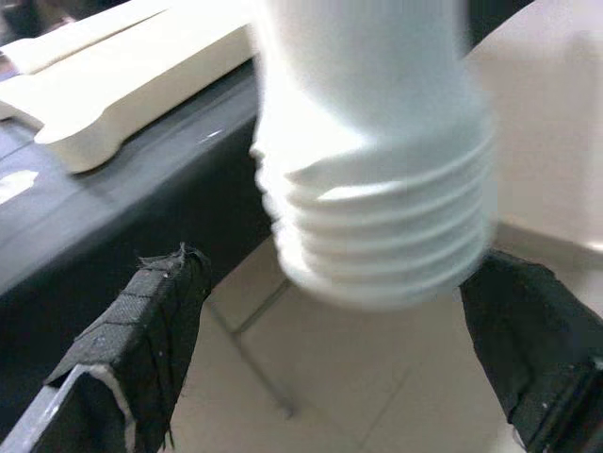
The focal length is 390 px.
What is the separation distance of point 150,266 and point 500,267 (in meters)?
0.073

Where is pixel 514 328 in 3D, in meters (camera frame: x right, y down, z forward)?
(0.042, 0.020, 0.076)

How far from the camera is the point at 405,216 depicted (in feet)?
0.219

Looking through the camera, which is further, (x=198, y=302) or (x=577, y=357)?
(x=198, y=302)

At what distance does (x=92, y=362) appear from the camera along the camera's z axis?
60 mm

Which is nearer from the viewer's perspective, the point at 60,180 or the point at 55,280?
the point at 55,280

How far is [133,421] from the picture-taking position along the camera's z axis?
0.065 metres

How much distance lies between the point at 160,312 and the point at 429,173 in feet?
0.178

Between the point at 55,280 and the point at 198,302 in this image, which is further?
the point at 55,280

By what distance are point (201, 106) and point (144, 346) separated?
1.113 ft

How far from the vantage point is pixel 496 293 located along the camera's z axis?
3.16 inches

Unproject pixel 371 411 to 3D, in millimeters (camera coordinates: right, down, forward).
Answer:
(141, 392, 810)

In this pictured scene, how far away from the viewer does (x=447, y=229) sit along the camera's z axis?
73 millimetres

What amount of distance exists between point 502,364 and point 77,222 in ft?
0.918

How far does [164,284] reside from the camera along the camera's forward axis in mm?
77

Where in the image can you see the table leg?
(377,188)

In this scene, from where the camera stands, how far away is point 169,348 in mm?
75

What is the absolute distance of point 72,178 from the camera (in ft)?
1.094
